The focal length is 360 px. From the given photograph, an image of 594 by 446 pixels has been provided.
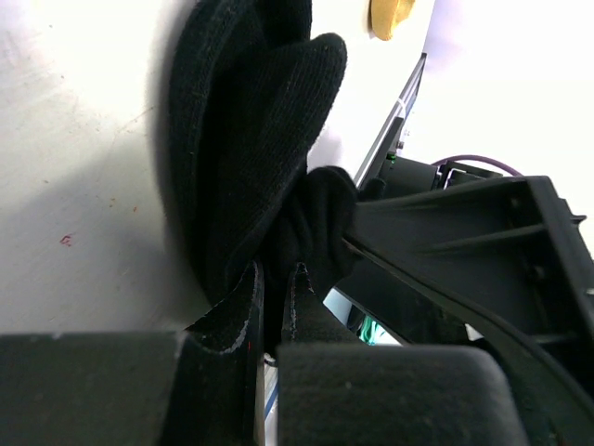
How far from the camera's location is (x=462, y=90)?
0.603m

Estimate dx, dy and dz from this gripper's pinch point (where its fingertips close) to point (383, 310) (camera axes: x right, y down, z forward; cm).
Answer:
(5.4, 2.9, 4.7)

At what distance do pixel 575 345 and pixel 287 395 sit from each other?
0.437ft

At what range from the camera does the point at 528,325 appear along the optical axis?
13.0 centimetres

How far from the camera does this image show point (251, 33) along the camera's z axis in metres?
0.098

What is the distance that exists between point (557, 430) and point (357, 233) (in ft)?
0.313

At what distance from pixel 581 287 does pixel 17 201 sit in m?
0.158

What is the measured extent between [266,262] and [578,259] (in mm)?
112

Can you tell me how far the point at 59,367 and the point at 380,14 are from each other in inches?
9.31

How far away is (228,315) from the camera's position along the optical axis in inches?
3.49

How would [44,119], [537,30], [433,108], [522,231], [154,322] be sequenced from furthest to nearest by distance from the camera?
[433,108] > [537,30] > [522,231] > [154,322] > [44,119]

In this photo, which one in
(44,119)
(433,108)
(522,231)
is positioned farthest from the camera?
(433,108)

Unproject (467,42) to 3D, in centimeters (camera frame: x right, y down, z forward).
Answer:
(26.5, -28.2, 55.4)

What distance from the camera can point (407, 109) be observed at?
0.564 metres

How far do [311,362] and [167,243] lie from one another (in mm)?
77

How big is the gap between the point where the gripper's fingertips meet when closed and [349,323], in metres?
0.643

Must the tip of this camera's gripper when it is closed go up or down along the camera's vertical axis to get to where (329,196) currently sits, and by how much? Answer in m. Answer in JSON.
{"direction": "up", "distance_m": 0.030}

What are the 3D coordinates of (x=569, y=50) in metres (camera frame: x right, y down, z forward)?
(0.386, -0.246, 0.506)

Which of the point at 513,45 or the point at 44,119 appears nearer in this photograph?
the point at 44,119

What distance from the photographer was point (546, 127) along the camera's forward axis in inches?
23.00

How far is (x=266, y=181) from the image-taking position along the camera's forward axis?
99 millimetres

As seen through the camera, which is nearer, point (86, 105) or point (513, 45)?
point (86, 105)

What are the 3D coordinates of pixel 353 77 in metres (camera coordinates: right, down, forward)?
(0.036, -0.092, 0.226)

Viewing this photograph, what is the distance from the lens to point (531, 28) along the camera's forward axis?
50.8 cm

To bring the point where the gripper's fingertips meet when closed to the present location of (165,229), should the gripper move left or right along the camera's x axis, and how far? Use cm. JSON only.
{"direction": "left", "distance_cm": 2.9}

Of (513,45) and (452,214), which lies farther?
(513,45)

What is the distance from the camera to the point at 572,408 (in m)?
0.112
